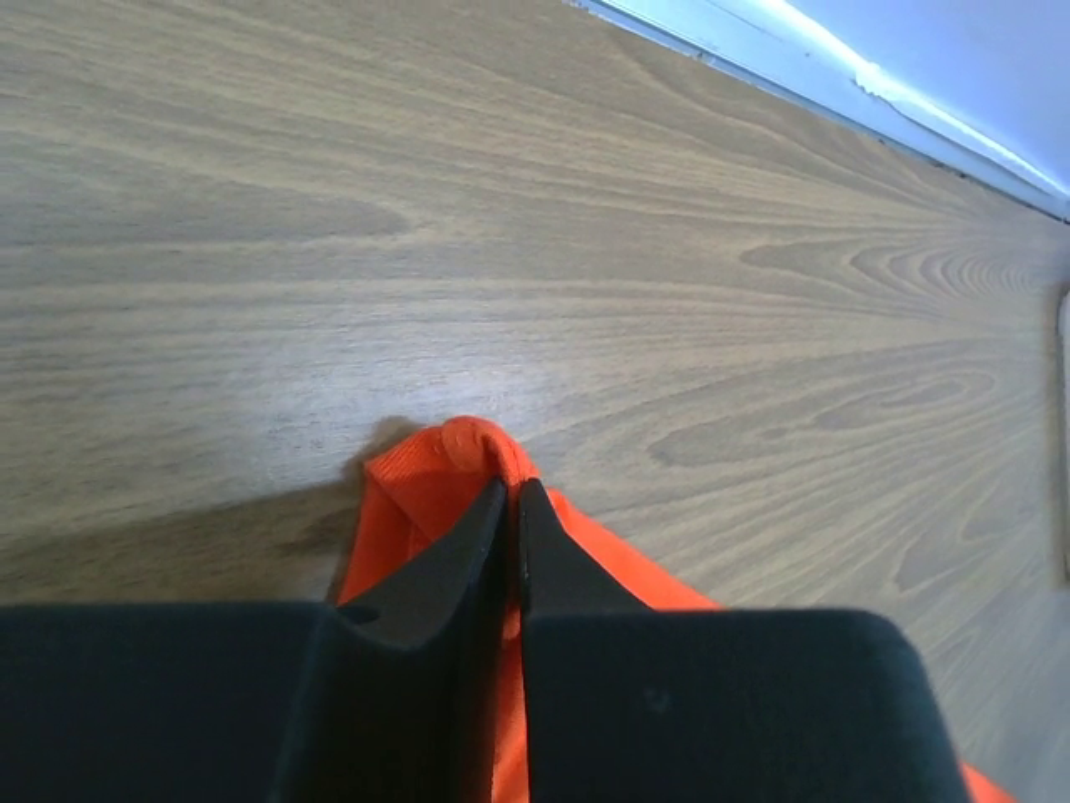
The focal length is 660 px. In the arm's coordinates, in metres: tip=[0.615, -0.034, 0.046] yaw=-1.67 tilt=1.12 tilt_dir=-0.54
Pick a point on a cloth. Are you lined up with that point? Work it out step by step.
Cloth: pixel (432, 475)
Spot straight below the gripper: (452, 479)
Offset right in the picture ~ -0.010 m
Offset up in the picture ~ 0.002 m
Picture right, in the arm's axes = (cos(yaw), sin(yaw)) = (cos(-1.67), sin(-1.67)) = (-0.099, -0.995)
Picture up, in the arm's axes = (-sin(yaw), cos(yaw)) = (0.995, -0.099)
Move = offset right * picture right + offset up * picture up = -0.010 * (-0.099, -0.995) + 0.002 * (0.995, -0.099) = (0.003, 0.010) m
Goal = tip + move = (0.615, -0.034) + (0.003, 0.010) = (0.618, -0.024) m
Length of the move = sqrt(0.003**2 + 0.010**2) = 0.010 m
Lined up (within 0.02 m)? 0.010 < 0.02, so yes
